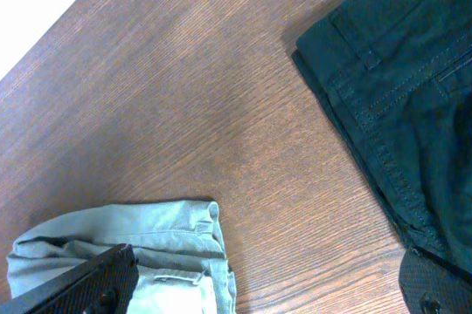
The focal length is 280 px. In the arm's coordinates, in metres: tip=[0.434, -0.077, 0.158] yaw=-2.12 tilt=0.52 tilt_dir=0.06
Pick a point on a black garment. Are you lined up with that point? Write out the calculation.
Black garment: at (446, 114)
Going straight down, the gripper lands at: (326, 193)
Error right in the image ≈ 0.088 m
Error up in the image ≈ 0.065 m
Image right, in the arm's axes = (cos(yaw), sin(yaw)) = (cos(-2.12), sin(-2.12)) = (-0.522, -0.853)
Image up, in the arm's axes = (-sin(yaw), cos(yaw)) = (0.853, -0.522)
Move = error right * image right + error up * image up = 0.088 * (-0.522, -0.853) + 0.065 * (0.853, -0.522) = (0.010, -0.109) m
Target = tip + move = (0.434, -0.077) + (0.010, -0.109) = (0.444, -0.186) m
Distance to move = sqrt(0.010^2 + (-0.109)^2) = 0.109 m
Lined up (within 0.02 m)? 0.109 >= 0.02, so no
